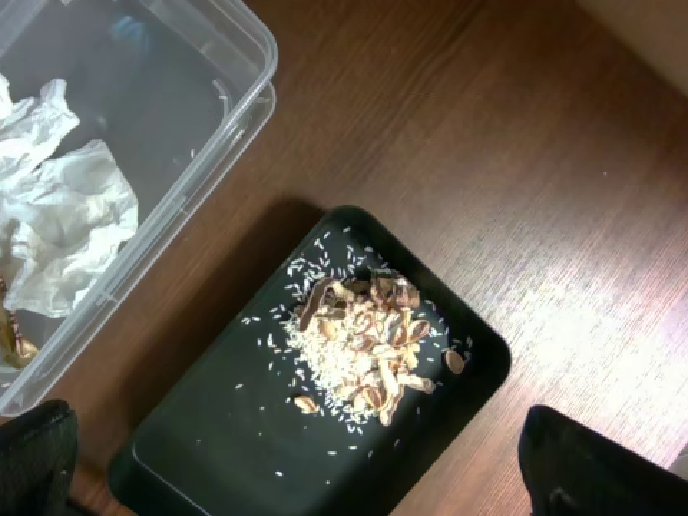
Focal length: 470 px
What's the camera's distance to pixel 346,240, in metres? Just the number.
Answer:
0.369
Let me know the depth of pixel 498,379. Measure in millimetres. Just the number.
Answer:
372
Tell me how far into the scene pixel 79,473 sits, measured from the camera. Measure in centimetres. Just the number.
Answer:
33.9
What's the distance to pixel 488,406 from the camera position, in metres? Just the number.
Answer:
0.410
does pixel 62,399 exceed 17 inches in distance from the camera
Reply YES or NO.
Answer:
NO
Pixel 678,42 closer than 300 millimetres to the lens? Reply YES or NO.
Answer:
NO
